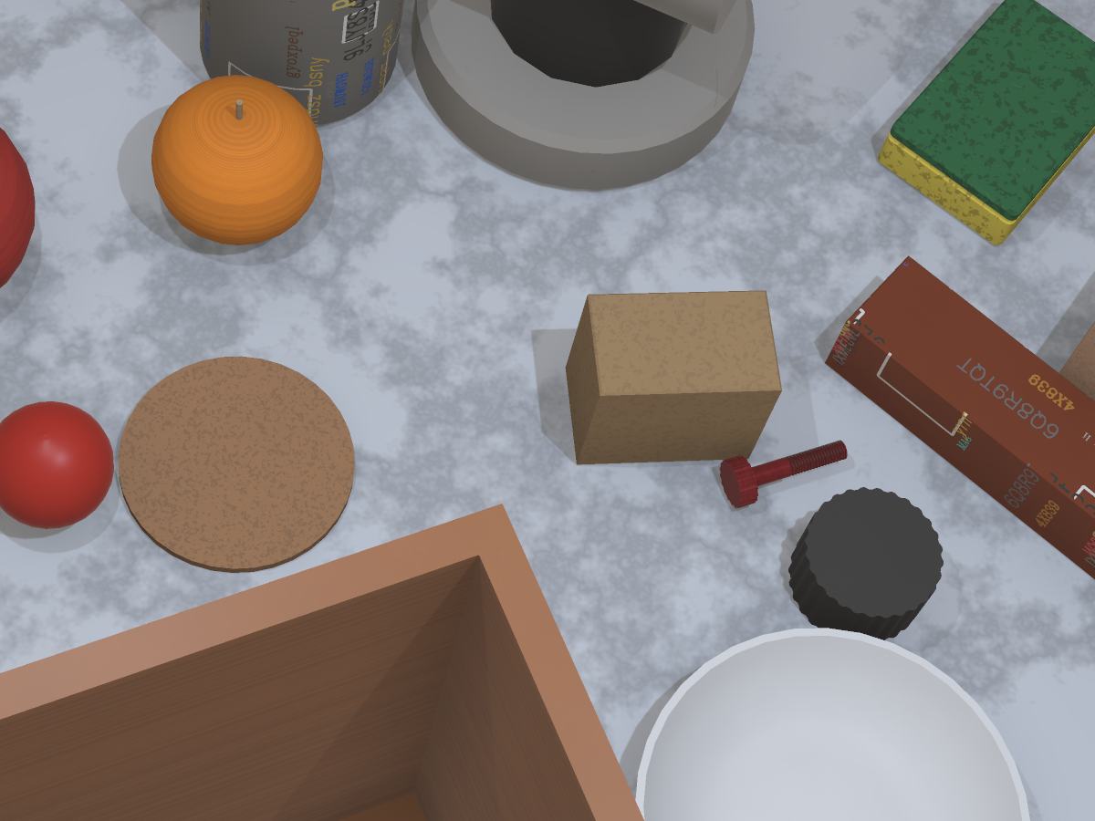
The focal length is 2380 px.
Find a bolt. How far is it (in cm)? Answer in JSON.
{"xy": [749, 477], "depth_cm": 90.4}
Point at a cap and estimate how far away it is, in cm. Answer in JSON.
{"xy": [866, 564], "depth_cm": 88.3}
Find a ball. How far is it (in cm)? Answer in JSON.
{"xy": [53, 464], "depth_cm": 84.0}
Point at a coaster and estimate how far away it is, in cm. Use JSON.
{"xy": [236, 464], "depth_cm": 89.4}
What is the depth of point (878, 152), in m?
1.001
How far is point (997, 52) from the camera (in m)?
0.999
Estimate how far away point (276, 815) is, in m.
0.802
